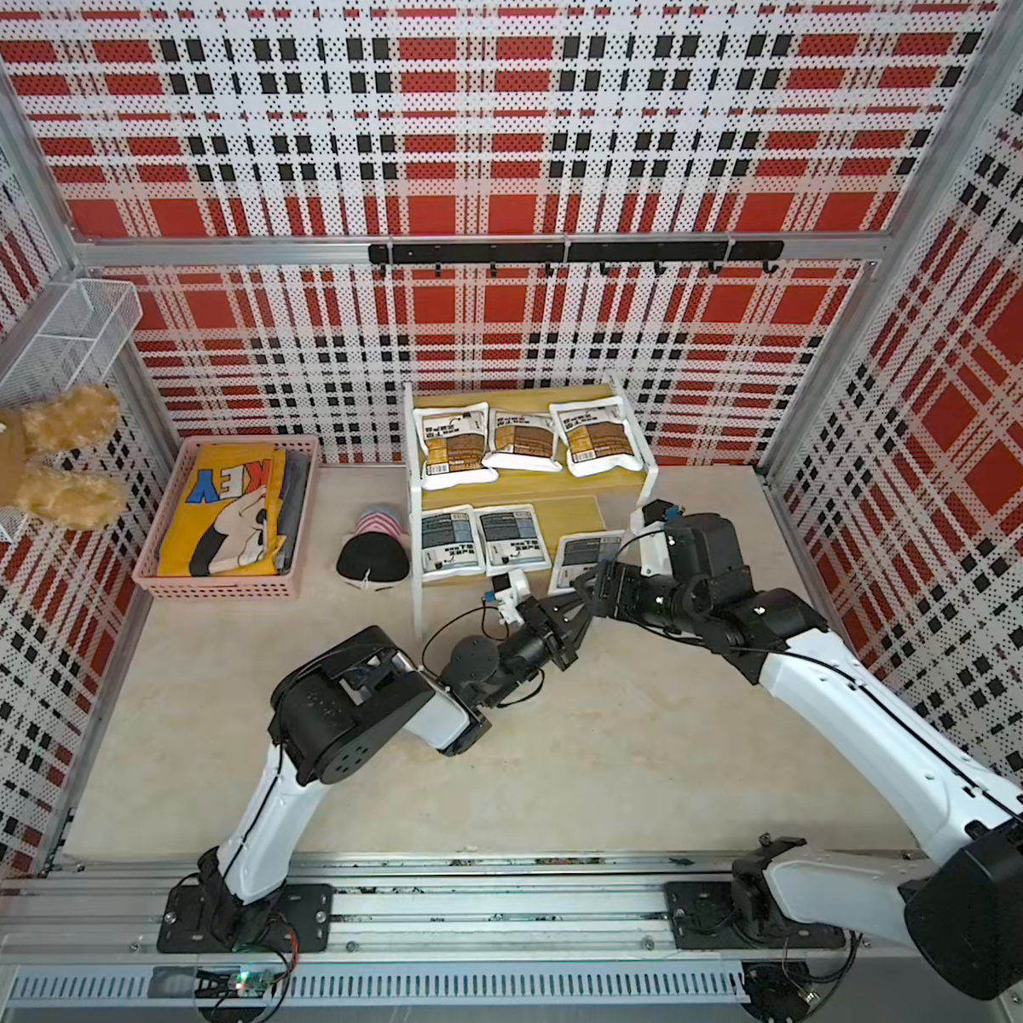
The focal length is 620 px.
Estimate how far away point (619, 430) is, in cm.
78.6
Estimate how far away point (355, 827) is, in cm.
82.8
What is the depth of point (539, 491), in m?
0.749
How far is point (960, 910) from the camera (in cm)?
40.8
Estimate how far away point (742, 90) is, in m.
0.779
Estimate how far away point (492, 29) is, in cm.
73.0
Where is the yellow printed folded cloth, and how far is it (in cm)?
(226, 519), 106.3 cm
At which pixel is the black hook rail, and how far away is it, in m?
(600, 253), 0.928 m
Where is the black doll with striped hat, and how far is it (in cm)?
(374, 558), 99.9 cm
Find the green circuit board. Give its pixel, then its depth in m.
(210, 982), 0.732 m
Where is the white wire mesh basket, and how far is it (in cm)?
(80, 338), 79.3 cm
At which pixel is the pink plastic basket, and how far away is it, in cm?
(228, 521), 106.3 cm
